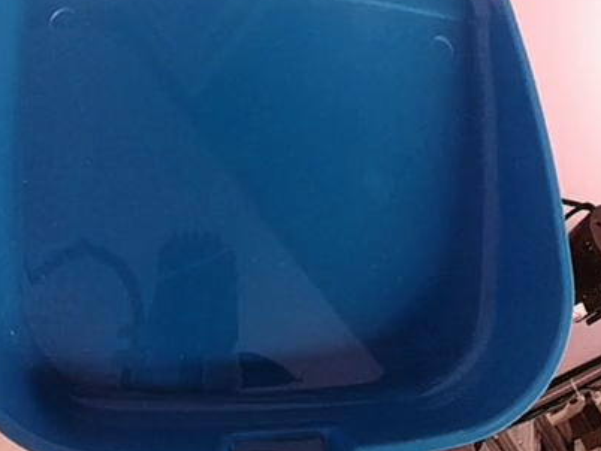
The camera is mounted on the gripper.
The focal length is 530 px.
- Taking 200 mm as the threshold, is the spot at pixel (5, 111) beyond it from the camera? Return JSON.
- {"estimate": false}
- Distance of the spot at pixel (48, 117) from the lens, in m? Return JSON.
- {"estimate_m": 0.100}
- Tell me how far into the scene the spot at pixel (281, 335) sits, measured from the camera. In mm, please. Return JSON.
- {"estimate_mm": 103}
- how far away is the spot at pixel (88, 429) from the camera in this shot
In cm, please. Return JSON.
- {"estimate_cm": 7.9}
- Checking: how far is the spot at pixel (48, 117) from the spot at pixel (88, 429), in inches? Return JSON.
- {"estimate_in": 2.5}
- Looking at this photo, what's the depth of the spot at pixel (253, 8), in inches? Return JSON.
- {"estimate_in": 4.4}
